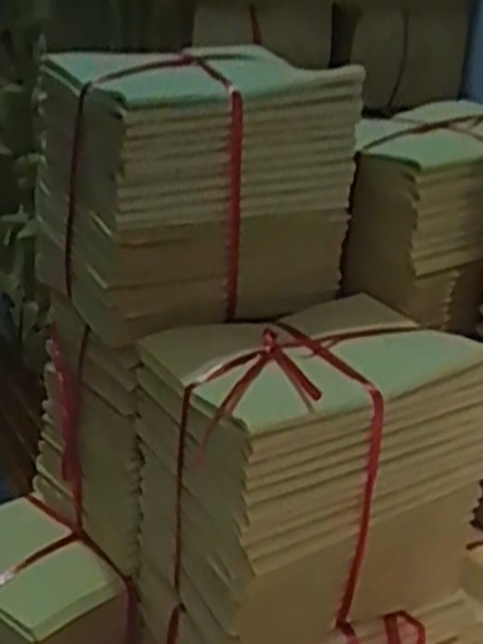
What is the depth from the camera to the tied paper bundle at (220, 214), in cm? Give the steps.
Edges: (37, 196), (349, 196)
Actual span across the view: about 19.0 cm
Span in the image = 349 - 37 = 312 px
Focal length: about 900 px
Distance from the camera = focal length * actual span / span in the image = 900 * 19.0 / 312 = 54.8 cm
